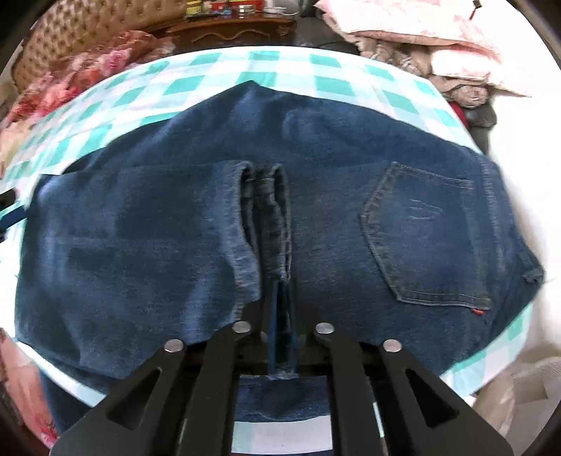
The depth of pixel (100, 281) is 11.8 centimeters.
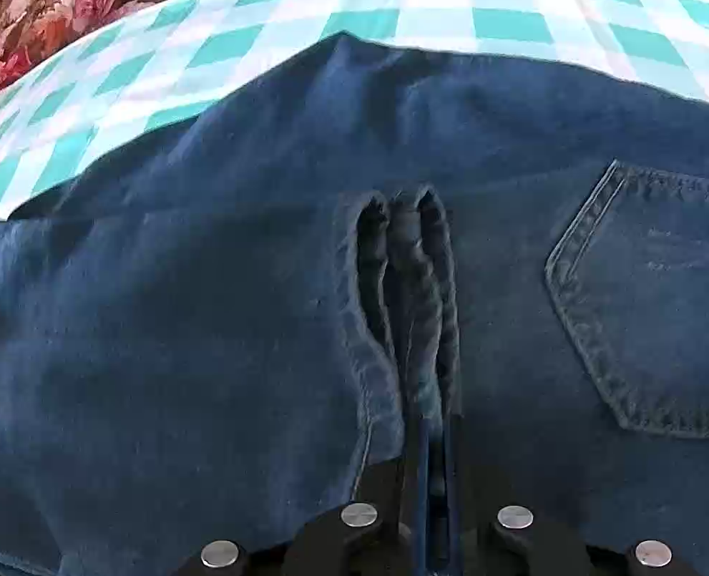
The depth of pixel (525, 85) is 19.5 centimeters.
